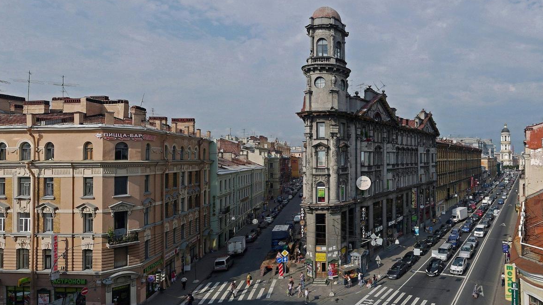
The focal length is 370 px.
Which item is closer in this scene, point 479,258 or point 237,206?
point 479,258

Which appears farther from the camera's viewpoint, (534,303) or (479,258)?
(479,258)

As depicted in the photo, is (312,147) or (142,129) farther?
(312,147)

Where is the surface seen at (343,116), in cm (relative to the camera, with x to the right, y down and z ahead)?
(881, -447, 4501)

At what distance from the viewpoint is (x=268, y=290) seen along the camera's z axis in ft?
129

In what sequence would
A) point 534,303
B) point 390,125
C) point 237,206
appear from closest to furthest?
point 534,303, point 390,125, point 237,206

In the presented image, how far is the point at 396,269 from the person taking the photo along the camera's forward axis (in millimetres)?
42678

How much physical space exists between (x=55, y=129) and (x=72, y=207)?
7.22 m

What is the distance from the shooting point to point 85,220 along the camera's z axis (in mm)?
33545

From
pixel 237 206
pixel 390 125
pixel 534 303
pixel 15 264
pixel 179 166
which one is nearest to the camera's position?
pixel 534 303

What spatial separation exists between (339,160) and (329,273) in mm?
13329

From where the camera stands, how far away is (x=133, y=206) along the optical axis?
34.9 m

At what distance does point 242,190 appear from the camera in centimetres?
7272

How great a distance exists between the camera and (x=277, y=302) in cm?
3574

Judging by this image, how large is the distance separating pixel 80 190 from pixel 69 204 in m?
1.56

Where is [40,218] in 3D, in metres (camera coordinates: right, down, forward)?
(-20.94, 6.02, 33.57)

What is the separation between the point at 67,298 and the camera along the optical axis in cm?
3292

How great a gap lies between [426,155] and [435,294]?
146 ft

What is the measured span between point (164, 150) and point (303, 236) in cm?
2462

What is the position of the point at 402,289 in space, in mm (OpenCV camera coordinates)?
(13624, 14244, 38153)

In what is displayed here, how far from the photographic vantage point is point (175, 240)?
43.3 m

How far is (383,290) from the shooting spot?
1510 inches

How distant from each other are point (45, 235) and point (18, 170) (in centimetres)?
647
